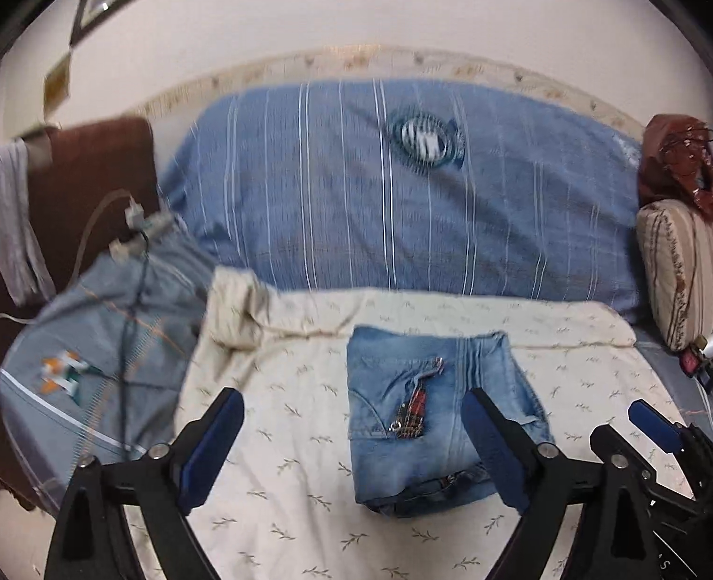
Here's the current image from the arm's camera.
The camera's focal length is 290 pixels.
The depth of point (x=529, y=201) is 48.1 centimeters.
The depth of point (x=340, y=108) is 48.8 centimeters.
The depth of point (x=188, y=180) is 53.2 centimeters.
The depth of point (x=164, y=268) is 44.4 centimeters.
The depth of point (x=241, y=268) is 53.3 centimeters.
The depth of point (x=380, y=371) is 31.2 centimeters.
